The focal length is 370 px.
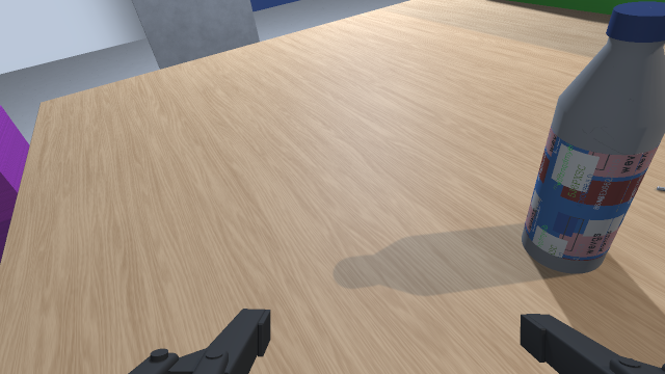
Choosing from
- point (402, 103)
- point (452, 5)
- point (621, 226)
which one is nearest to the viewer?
point (621, 226)

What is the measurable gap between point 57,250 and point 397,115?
1.416ft

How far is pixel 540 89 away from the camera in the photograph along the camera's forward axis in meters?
0.530

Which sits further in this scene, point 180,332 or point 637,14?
point 180,332

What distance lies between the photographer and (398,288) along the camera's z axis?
0.294 m

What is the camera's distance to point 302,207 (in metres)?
0.387

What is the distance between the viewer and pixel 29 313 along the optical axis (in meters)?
0.319

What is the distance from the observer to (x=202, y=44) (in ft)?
5.830

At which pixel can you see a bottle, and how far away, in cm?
(600, 144), 22.1 cm

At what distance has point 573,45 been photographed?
2.125 ft

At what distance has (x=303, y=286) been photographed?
306mm

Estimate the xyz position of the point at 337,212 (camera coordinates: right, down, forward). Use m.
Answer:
(0.005, 0.026, 0.374)

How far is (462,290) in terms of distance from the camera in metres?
0.285

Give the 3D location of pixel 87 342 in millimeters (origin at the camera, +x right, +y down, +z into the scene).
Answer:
(-191, 121, 289)

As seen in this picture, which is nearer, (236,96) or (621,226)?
(621,226)

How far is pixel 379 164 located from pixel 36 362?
35.5 centimetres

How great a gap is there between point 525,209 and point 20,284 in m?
0.479

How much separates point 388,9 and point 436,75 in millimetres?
488
